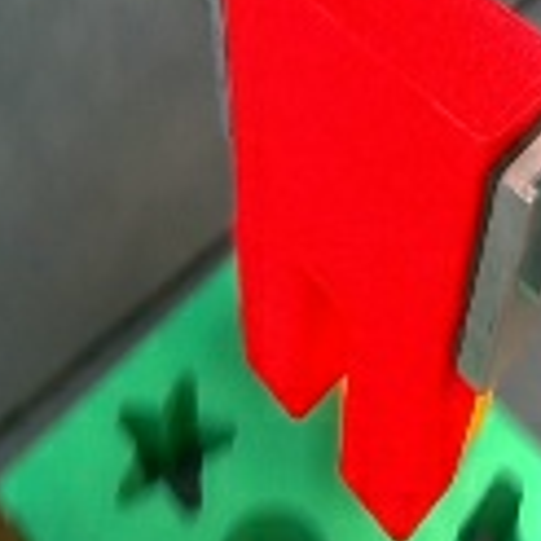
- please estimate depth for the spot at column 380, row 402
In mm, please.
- Its depth is about 157 mm.
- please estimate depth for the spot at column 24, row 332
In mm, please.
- Its depth is about 382 mm.
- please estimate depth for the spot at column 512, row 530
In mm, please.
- Its depth is about 298 mm.
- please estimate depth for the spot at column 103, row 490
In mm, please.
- Its depth is about 306 mm.
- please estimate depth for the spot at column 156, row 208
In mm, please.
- Its depth is about 414 mm.
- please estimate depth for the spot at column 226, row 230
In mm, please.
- Its depth is about 434 mm.
